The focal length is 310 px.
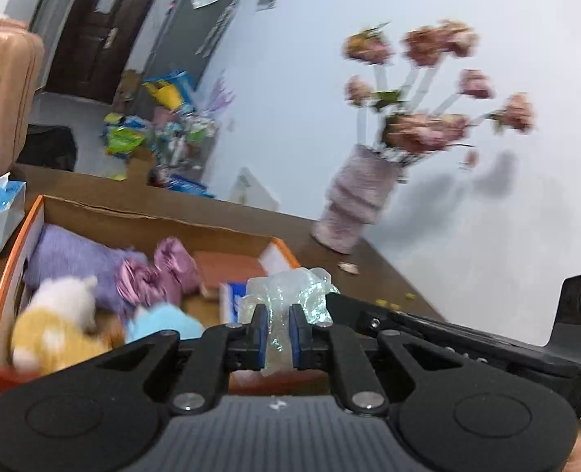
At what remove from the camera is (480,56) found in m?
0.621

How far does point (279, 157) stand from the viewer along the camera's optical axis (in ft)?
4.432

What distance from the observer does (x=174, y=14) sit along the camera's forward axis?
2071 millimetres

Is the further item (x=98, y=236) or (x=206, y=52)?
(x=206, y=52)

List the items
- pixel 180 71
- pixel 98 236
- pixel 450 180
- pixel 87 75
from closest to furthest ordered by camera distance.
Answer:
1. pixel 98 236
2. pixel 450 180
3. pixel 180 71
4. pixel 87 75

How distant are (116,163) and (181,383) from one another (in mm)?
2653

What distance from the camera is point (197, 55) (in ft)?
7.916

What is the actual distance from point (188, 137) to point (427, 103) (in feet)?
5.069

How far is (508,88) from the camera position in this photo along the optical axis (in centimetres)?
56.5

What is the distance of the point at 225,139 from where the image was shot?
1.849 m

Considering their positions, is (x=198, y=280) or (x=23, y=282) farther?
(x=198, y=280)

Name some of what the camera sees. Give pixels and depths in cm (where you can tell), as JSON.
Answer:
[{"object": "purple towel", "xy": [72, 258], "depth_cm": 25.4}, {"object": "open cardboard box", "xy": [138, 221], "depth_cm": 33.2}, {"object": "pink satin scrunchie", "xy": [154, 275], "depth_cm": 28.5}, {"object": "light blue plush", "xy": [162, 324]}, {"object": "crumpled clear plastic bag", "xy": [285, 291]}]

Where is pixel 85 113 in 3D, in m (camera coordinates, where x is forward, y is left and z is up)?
(2.903, 2.487, 1.508)

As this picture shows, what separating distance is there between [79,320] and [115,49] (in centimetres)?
453.8

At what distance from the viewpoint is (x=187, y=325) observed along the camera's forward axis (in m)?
0.256

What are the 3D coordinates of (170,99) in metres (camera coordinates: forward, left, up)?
(2.185, 0.972, 1.118)

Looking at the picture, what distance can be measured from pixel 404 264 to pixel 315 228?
0.277 metres

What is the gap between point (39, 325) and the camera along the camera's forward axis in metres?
0.160
